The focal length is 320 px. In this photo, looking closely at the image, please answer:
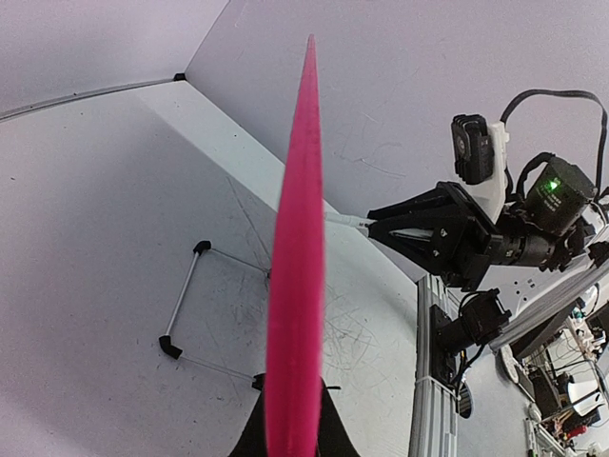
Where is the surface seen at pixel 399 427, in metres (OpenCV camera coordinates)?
(0.145, 0.290, 0.379)

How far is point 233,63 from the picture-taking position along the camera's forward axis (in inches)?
25.41

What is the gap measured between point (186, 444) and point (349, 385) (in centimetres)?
23.1

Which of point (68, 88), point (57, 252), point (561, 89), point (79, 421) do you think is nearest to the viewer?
point (79, 421)

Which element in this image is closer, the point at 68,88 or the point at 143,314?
the point at 143,314

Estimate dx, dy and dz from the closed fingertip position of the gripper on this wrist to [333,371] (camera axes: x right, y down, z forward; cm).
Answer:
(4.8, 14.0, 29.3)

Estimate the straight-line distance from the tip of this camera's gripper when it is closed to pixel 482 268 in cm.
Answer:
21.8

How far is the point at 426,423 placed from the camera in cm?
40.1

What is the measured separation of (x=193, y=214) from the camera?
0.415 m

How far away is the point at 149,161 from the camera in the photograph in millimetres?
425

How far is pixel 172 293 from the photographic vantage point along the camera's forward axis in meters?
0.320

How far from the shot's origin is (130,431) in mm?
203

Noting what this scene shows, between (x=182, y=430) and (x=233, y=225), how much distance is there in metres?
0.284

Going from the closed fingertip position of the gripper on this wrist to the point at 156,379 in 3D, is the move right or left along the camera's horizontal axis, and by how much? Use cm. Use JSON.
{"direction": "left", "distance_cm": 12.6}

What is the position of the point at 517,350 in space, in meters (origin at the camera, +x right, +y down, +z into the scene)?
(0.710, 0.412, 0.820)

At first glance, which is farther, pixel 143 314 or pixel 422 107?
pixel 422 107

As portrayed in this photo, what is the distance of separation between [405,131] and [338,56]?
7.91 inches

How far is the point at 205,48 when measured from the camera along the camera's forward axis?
0.650 metres

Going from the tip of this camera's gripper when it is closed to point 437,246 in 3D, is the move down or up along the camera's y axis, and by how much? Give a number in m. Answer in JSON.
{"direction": "up", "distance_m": 0.031}

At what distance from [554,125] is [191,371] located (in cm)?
73.9

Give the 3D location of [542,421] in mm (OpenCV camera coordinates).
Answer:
(722, 581, 631)

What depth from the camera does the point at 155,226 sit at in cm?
36.3

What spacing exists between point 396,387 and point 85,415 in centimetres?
41.6

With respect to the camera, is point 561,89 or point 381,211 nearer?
point 381,211

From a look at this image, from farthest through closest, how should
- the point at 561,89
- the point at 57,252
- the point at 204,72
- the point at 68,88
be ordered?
the point at 204,72, the point at 561,89, the point at 68,88, the point at 57,252

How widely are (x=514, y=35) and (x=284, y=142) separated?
20.99 inches

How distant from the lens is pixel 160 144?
463mm
